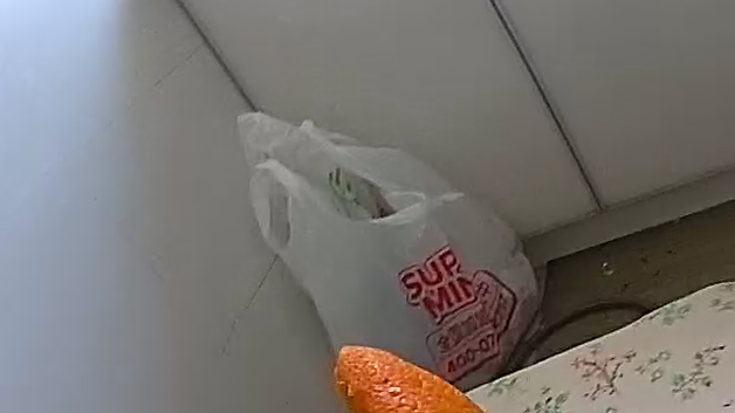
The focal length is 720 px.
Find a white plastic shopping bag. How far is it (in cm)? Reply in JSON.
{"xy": [404, 267], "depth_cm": 94.4}
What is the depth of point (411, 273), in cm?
94.8
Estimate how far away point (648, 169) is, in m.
1.031
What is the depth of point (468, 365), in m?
1.006
